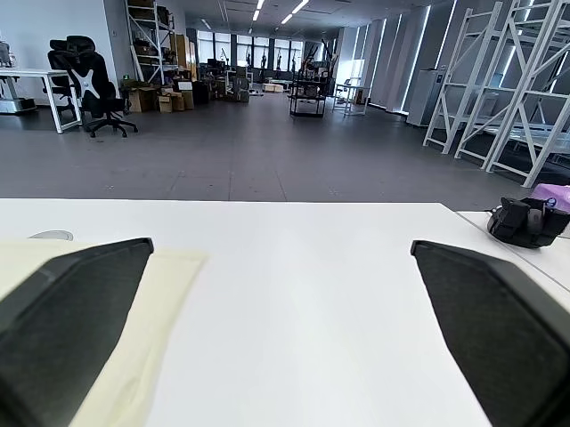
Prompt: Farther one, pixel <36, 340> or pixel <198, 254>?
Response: pixel <198, 254>

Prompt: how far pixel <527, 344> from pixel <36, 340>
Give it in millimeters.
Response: 95 mm

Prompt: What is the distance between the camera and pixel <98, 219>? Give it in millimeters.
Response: 420 mm

